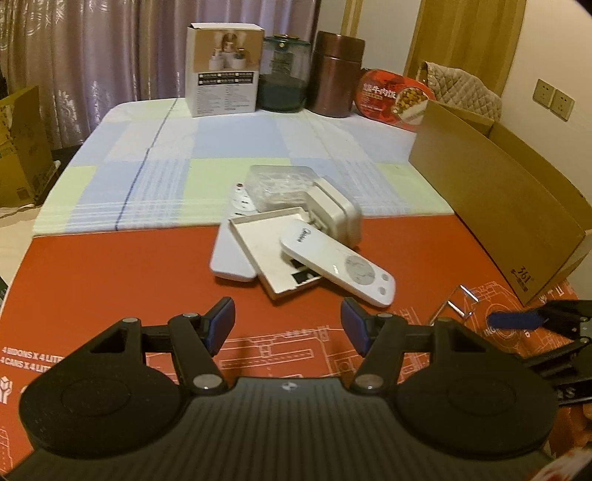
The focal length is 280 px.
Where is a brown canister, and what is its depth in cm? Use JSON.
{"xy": [337, 56], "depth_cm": 48.6}
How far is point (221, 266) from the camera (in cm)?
22.7
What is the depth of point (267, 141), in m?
0.442
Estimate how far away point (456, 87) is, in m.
0.634
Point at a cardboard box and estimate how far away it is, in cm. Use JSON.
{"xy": [525, 212], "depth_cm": 24.7}
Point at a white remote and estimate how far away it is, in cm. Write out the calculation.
Pixel: (305, 244)
Endpoints: (283, 231), (394, 297)
Size in the image = sqrt((394 - 283)**2 + (297 - 231)**2) = 129 px
True size ~ 11.7 cm
Distance = focal length * true size / size in the image = 280 * 11.7 / 129 = 25.4 cm
